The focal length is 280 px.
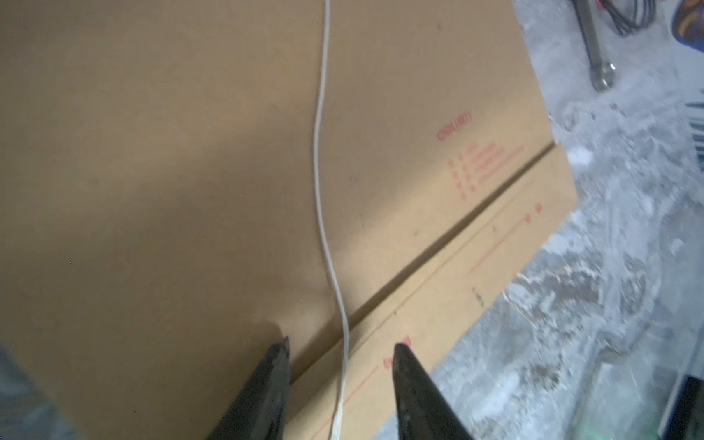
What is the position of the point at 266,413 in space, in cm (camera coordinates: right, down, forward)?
(-2.2, 4.6, 7.2)

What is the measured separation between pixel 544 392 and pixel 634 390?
123 millimetres

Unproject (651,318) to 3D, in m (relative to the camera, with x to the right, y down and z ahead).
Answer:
(0.252, 0.077, 0.248)

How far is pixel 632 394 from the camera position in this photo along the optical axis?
0.757 ft

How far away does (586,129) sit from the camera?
0.20 m

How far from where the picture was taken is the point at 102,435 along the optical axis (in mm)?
75

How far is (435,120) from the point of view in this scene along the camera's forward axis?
0.13m

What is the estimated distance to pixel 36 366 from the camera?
0.07 meters

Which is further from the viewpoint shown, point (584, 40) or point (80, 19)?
point (584, 40)

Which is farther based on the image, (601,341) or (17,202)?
(601,341)

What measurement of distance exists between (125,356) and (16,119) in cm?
6.3

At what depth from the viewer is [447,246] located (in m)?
0.13

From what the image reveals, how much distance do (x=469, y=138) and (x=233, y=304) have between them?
126mm

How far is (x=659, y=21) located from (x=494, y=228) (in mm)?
291

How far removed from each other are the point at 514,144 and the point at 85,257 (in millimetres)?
188

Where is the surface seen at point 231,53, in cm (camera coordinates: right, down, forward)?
(-3.9, -5.1, 8.6)

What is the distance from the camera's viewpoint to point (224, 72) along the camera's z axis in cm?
8.5

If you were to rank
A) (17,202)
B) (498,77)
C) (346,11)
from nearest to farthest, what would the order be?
(17,202) < (346,11) < (498,77)

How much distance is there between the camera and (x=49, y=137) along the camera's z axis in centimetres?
6.6

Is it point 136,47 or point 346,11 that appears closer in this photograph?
point 136,47

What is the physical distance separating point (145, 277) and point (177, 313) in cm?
1.4

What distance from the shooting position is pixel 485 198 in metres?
0.14

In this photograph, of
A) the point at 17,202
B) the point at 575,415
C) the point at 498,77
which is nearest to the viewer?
the point at 17,202
